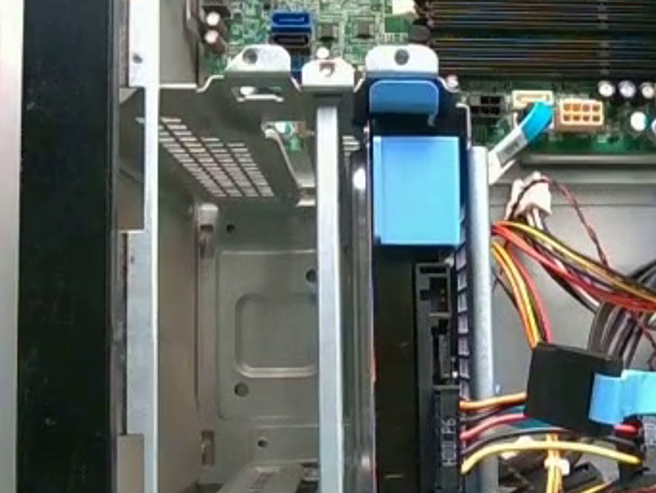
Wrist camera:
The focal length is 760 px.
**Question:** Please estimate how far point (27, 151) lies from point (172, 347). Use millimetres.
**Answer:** 136 mm

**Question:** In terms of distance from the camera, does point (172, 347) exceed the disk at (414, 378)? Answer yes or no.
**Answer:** Yes

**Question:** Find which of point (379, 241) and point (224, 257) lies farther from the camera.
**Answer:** Point (224, 257)

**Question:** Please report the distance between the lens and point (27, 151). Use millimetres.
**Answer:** 171 mm

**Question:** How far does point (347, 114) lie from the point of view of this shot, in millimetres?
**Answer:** 192 mm

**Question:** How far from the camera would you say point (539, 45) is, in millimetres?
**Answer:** 326 mm

